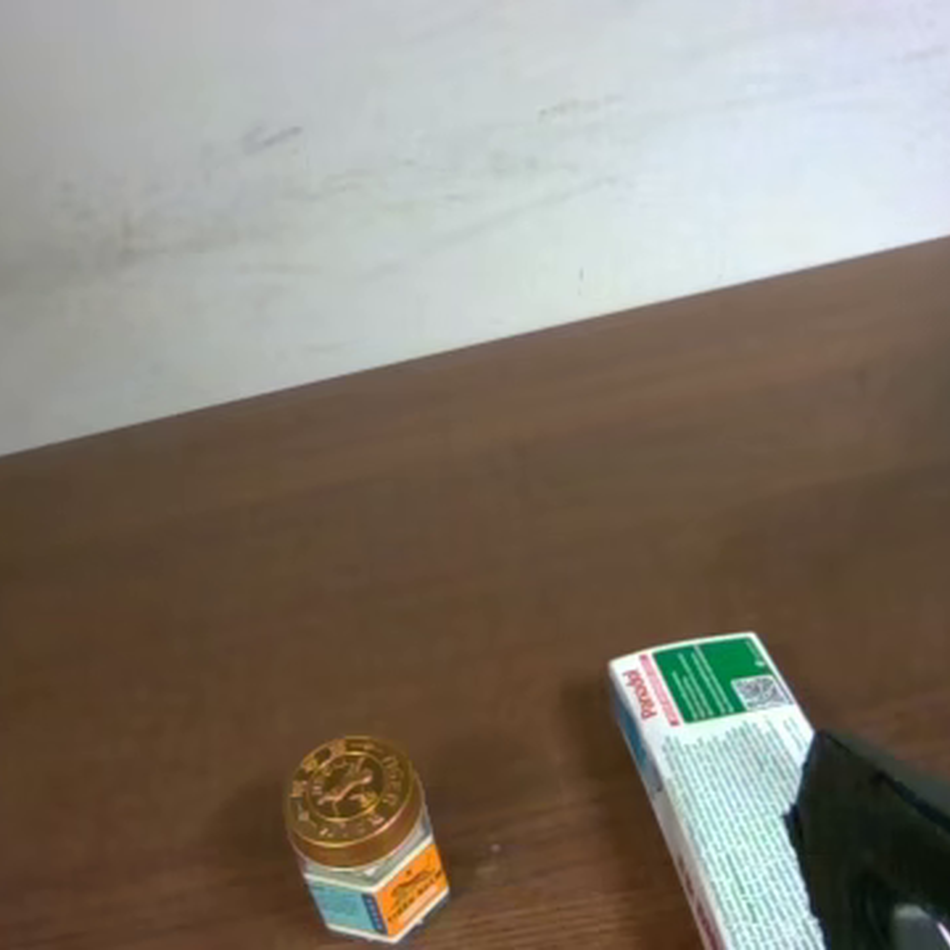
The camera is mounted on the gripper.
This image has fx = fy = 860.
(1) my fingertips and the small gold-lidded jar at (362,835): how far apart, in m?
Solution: Approx. 0.152 meters
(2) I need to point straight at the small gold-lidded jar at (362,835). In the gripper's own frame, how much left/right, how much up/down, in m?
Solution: Left by 0.007 meters, down by 0.117 meters
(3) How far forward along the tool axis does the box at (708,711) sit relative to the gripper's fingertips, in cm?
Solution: Approx. 13.7 centimeters
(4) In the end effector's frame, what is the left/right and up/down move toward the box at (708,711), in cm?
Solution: Right by 10.0 centimeters, down by 11.1 centimeters
